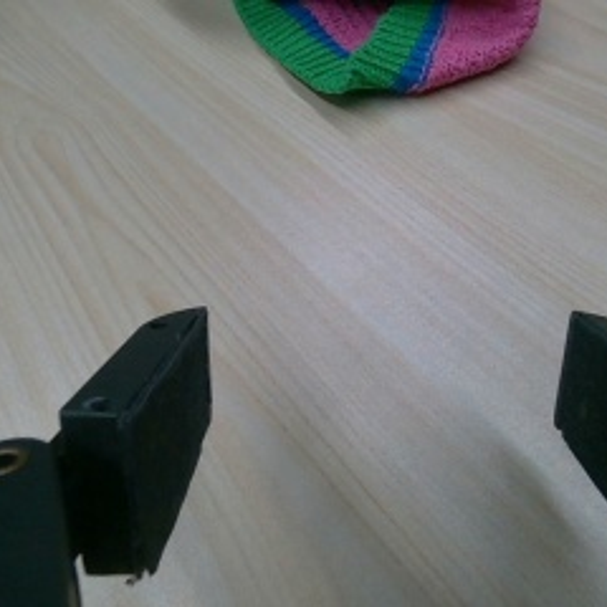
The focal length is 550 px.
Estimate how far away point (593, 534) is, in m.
0.11
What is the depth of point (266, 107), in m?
0.20
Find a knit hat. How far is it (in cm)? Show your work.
Position in the image: (403, 46)
Endpoints: (264, 46), (519, 46)
Size in the image = 519 - 264 = 255 px
Actual size: about 9.6 cm
Distance = focal length * actual size / size in the image = 550 * 9.6 / 255 = 20.7 cm
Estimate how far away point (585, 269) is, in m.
0.14
